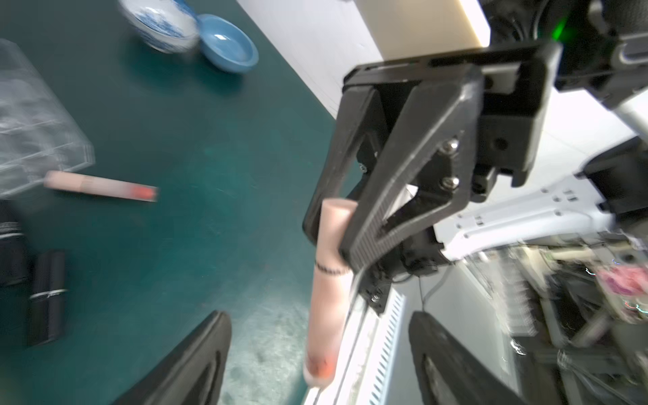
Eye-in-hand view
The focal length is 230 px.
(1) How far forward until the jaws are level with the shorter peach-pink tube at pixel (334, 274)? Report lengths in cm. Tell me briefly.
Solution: About 1.3 cm, forward only.
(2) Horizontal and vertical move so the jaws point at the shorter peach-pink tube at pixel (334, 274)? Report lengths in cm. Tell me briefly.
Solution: Jog 0.6 cm right and 1.3 cm up.
